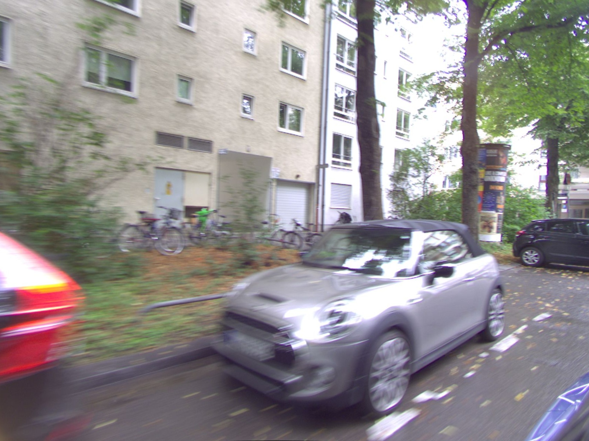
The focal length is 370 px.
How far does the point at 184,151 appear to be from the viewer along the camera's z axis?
14094 mm

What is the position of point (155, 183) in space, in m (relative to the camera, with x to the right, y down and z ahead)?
(-5.21, -1.34, 13.43)

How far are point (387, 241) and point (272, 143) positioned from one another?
43.1 ft

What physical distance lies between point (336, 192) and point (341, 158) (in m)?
1.89

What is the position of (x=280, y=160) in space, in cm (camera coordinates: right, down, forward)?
(-71, -283, 1764)

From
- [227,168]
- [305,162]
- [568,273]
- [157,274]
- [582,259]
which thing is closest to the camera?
[157,274]

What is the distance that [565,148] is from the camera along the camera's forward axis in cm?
2147

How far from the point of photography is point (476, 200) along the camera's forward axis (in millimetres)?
12811

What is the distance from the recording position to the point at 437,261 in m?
4.29

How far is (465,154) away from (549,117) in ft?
32.3

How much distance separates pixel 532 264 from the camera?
11.3m

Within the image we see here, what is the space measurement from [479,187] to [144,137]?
13.1 metres

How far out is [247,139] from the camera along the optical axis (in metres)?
16.2

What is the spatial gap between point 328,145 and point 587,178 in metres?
21.7

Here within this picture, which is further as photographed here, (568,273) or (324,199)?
(324,199)

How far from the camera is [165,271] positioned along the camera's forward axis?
651 centimetres

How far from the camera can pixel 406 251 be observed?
209 inches

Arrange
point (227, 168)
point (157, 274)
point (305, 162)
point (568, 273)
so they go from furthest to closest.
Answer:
1. point (227, 168)
2. point (305, 162)
3. point (568, 273)
4. point (157, 274)

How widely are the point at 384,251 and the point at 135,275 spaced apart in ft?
13.7

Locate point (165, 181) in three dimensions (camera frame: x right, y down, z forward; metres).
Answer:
(-4.96, -1.44, 13.71)

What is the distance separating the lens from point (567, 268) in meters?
10.8

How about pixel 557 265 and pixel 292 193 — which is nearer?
pixel 557 265
